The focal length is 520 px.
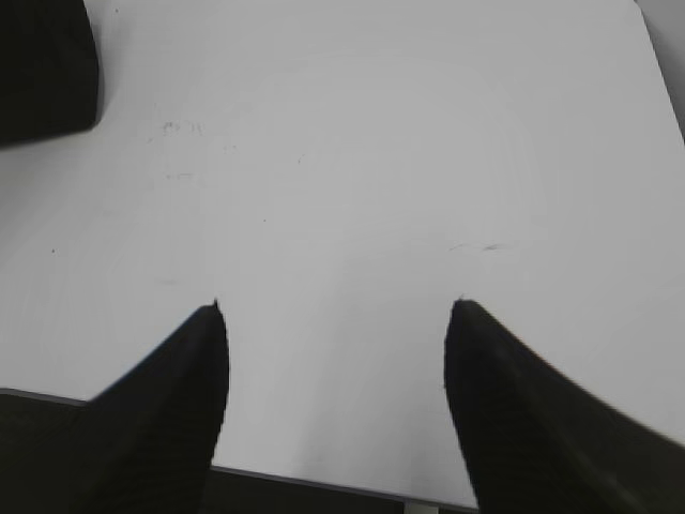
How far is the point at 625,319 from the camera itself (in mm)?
354

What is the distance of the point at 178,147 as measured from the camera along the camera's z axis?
1.407 feet

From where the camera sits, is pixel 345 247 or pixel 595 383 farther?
pixel 345 247

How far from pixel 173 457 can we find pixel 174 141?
0.38 metres

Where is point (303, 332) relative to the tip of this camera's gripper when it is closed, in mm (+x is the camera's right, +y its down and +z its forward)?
(-26, 37, 222)

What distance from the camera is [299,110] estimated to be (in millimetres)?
455

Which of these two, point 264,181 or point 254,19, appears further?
point 254,19

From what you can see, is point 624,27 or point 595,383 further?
point 624,27

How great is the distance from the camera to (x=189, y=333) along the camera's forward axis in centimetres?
10.1

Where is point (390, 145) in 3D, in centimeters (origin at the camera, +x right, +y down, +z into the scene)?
(3.8, -7.7, 43.6)

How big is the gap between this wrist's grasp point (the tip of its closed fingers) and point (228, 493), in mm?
215

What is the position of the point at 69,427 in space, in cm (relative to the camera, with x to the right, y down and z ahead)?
(-3.8, 2.6, 7.3)

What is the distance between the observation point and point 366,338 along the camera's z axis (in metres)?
0.34

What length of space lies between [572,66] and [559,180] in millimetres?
144

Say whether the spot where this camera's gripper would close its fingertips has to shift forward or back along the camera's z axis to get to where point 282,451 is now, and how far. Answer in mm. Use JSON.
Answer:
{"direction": "forward", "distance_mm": 182}

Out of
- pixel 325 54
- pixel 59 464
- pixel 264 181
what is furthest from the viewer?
pixel 325 54

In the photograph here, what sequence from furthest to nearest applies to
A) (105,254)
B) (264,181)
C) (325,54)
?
(325,54) > (264,181) > (105,254)

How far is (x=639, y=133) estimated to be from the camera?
0.45 meters

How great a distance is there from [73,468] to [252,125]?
0.40 m

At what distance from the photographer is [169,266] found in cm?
36.8

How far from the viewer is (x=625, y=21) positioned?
0.54 metres

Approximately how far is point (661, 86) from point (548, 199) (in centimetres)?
18.9

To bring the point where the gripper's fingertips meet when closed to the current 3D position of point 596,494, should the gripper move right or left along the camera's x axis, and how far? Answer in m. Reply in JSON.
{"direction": "right", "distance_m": 0.029}

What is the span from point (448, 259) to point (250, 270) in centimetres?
14.1

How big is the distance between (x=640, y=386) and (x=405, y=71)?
319mm

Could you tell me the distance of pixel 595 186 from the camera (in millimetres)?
417

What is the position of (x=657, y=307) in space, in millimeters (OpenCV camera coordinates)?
(212, 48, 359)
